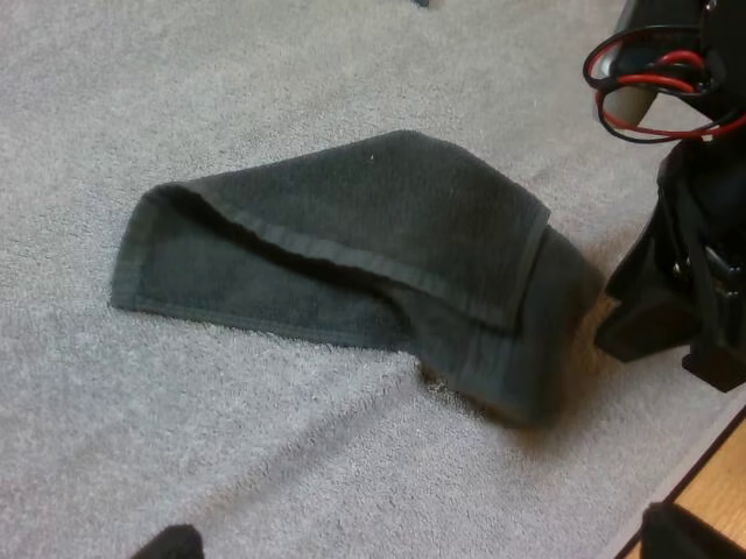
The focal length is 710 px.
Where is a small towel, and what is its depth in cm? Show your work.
Position in the image: (389, 241)
Opposite edges: (156, 187), (584, 312)
Span in the image = √((584 - 156)² + (312 - 187)²) = 446 px
Actual span ≈ 25.8 cm
Distance from the camera = focal length × actual span / span in the image = 710 × 25.8 / 446 = 41.1 cm
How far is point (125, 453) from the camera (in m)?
0.33
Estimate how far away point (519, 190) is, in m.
0.44
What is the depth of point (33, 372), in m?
0.34
